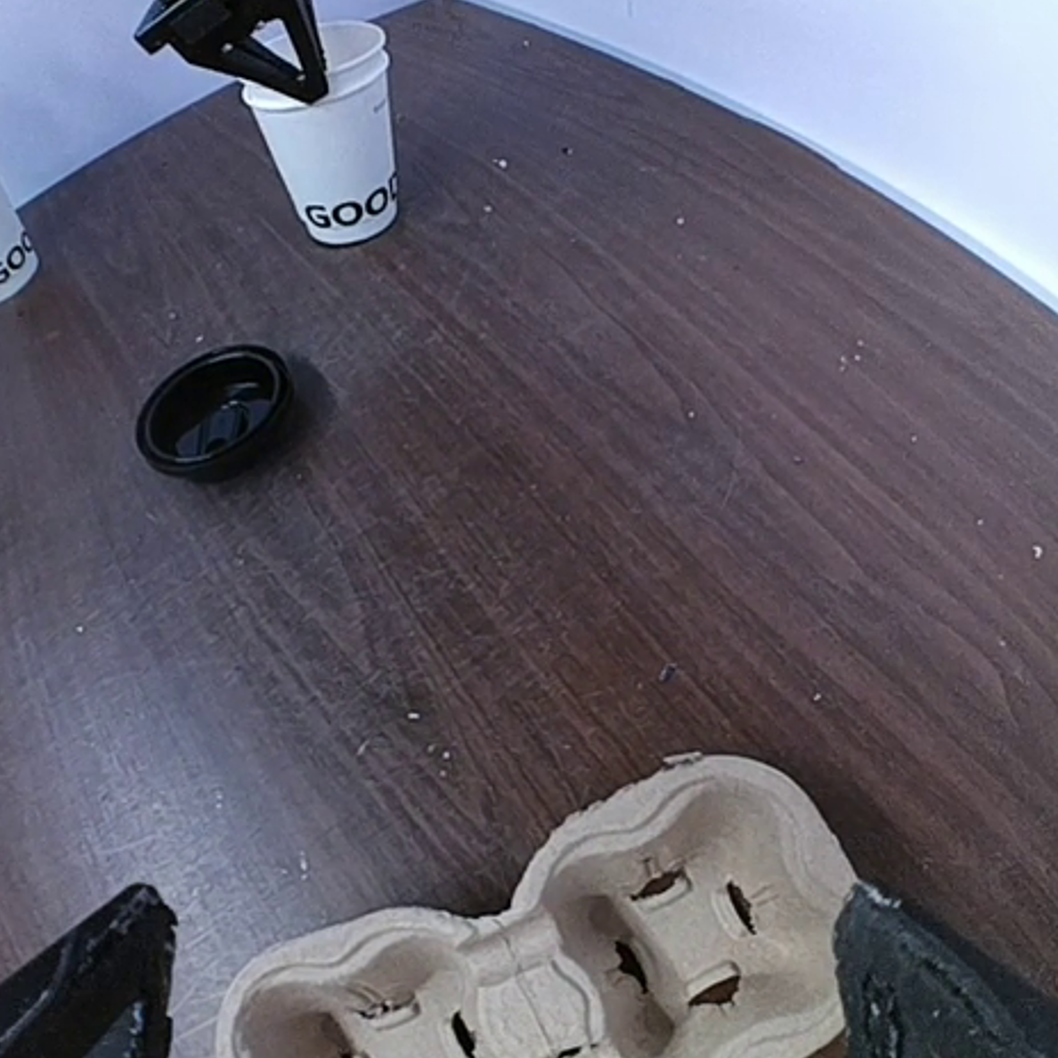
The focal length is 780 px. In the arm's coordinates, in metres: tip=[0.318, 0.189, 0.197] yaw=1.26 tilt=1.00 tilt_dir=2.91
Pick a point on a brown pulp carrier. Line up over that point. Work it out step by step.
Brown pulp carrier: pixel (552, 956)
Where the gripper would land: (566, 962)
Gap right in the picture ≈ -0.004 m
Gap up in the picture ≈ 0.002 m
Picture right, in the arm's axes = (cos(yaw), sin(yaw)) = (cos(1.26), sin(1.26)) = (0.306, 0.952)
Picture up, in the arm's axes = (-sin(yaw), cos(yaw)) = (-0.952, 0.306)
Move = gap right * picture right + gap up * picture up = -0.004 * (0.306, 0.952) + 0.002 * (-0.952, 0.306) = (-0.003, -0.003) m
Goal = tip + move = (0.318, 0.189) + (-0.003, -0.003) = (0.315, 0.186) m
Distance to move = sqrt((-0.003)^2 + (-0.003)^2) = 0.004 m
Lined up already (within 0.02 m)? 0.004 < 0.02, so yes
